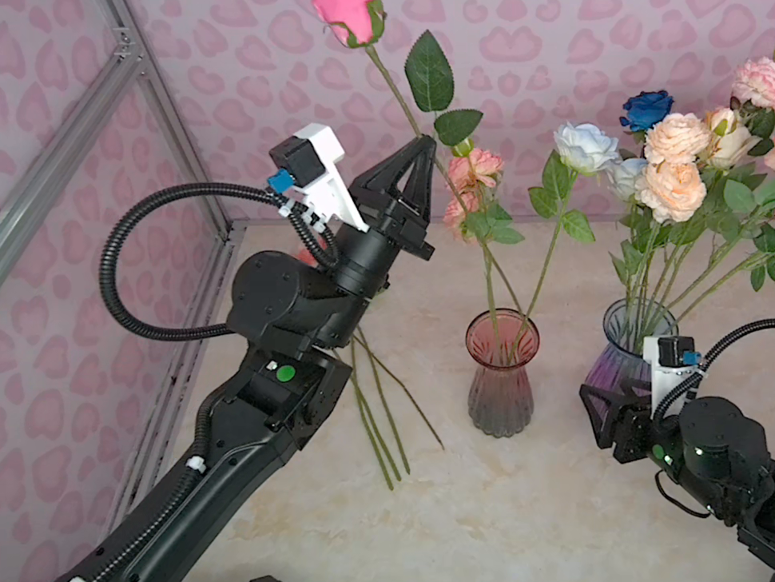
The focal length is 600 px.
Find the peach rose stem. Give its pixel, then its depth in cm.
(672, 189), 66.6 cm
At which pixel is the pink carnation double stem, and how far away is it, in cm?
(760, 85), 67.6 cm
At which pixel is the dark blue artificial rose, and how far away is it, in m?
(641, 111), 0.761 m
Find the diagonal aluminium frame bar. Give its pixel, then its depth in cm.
(116, 76), 88.6 cm
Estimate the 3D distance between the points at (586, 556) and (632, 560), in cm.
6.2
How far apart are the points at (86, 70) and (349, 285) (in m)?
0.655
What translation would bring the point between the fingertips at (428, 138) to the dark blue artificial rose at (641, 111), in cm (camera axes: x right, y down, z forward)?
25.4, -8.2, 21.4
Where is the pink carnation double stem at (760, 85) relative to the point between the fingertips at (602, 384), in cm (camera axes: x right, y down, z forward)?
16.3, -35.1, -7.1
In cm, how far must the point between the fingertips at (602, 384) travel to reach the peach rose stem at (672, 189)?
25.3
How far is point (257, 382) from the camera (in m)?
0.497
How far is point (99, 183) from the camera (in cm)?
89.7
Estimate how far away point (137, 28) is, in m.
0.933
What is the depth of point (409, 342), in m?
1.047
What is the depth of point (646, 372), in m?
0.657
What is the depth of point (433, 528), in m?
0.850
